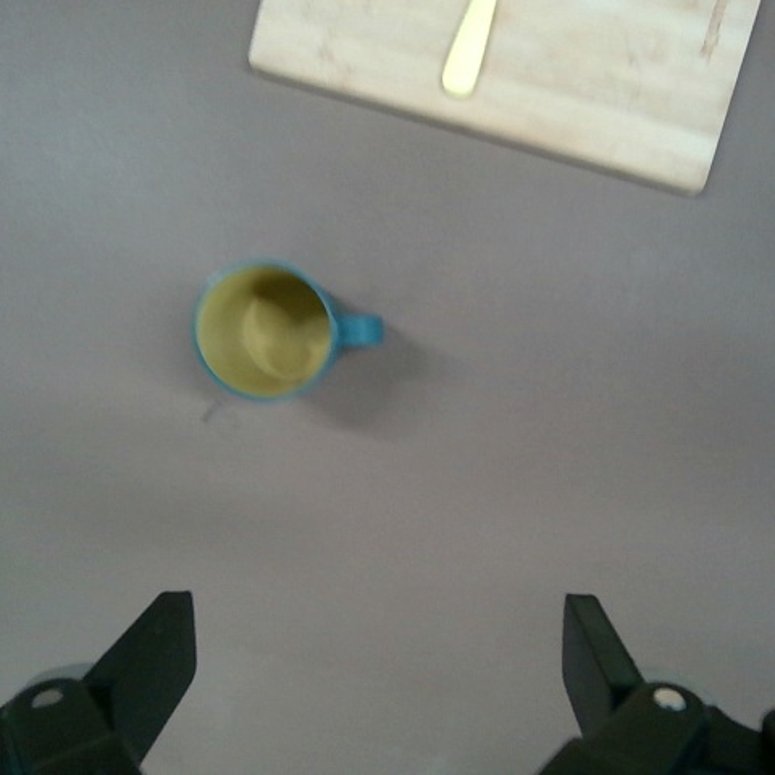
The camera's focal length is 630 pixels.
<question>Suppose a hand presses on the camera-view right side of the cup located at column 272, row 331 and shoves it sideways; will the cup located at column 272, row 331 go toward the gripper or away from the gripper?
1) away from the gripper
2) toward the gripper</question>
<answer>1</answer>
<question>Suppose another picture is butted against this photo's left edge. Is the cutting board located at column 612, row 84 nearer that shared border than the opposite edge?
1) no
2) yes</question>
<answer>1</answer>
